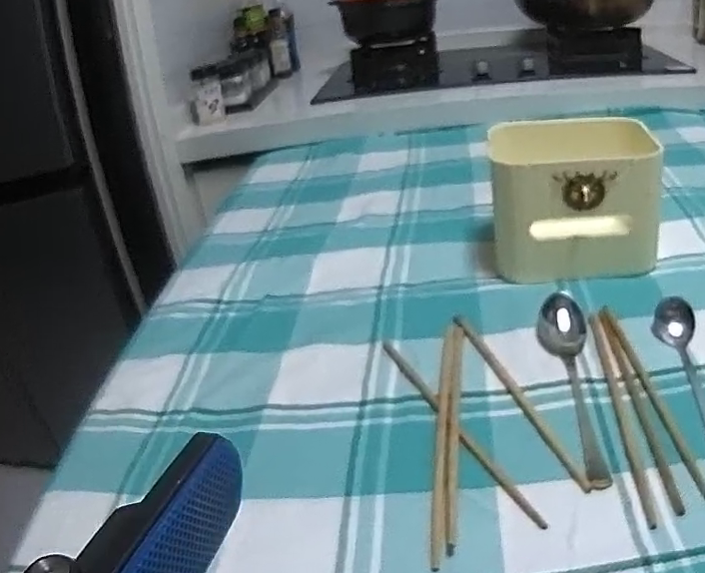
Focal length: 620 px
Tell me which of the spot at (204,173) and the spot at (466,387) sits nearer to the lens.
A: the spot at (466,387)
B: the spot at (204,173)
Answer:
A: the spot at (466,387)
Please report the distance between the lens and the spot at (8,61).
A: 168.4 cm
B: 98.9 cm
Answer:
B: 98.9 cm
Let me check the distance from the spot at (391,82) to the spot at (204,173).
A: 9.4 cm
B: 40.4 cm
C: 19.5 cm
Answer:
B: 40.4 cm
